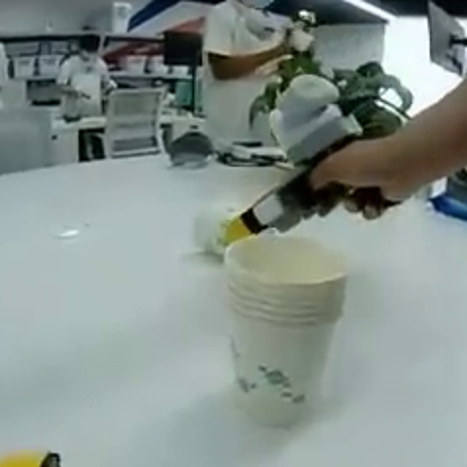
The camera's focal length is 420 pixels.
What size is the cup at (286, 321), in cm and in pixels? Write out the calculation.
Real size ≈ 12.4 cm
Opposite edges: (286, 236), (286, 424)
Size in pixels = 424 − 236 = 188 px
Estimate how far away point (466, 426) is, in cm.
25.6
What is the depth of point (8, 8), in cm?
358.1
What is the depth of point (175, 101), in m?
4.107
